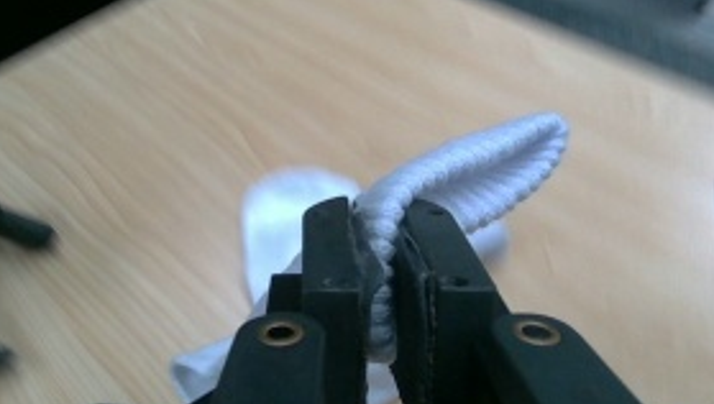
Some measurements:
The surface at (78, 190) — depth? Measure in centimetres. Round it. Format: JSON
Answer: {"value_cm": 41}
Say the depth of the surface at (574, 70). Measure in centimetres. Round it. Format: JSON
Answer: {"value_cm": 48}
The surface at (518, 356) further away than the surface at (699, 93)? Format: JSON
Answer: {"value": false}
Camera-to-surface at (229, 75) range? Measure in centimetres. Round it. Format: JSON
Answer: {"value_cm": 49}
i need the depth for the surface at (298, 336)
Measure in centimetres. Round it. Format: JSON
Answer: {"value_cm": 7}
